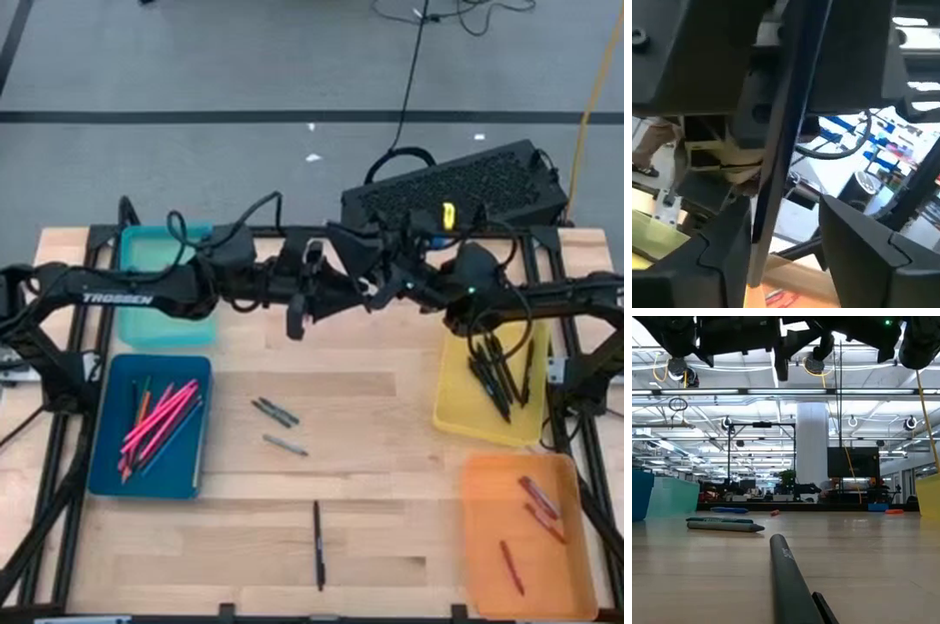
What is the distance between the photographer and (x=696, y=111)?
0.073m

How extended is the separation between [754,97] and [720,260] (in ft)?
0.180

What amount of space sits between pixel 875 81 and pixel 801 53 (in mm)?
25

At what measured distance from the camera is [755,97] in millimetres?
96

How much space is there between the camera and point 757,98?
3.80 inches

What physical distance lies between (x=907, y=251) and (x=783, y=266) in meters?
0.564

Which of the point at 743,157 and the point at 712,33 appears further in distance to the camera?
the point at 743,157

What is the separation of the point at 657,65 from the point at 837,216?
2.50 inches

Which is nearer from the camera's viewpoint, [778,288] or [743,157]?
[743,157]

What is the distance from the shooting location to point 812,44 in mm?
64

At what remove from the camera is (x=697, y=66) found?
6.4 cm

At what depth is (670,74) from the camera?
0.063 meters

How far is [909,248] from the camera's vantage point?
6.8 cm

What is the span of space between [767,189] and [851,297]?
0.038m

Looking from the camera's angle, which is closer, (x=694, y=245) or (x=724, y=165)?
(x=694, y=245)

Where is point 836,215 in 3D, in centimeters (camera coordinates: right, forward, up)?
(1.5, 8.8, -1.8)

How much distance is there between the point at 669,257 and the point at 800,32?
0.055m

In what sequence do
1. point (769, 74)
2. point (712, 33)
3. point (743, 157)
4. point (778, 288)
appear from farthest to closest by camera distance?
point (778, 288) → point (743, 157) → point (769, 74) → point (712, 33)

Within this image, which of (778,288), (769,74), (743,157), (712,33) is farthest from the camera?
(778,288)

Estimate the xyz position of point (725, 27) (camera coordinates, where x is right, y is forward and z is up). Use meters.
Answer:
(-0.013, 0.060, 0.026)

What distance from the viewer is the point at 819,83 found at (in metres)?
0.074

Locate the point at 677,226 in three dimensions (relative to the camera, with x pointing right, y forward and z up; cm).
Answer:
(-21.1, 55.5, -14.2)

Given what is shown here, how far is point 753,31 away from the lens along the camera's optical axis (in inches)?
2.46
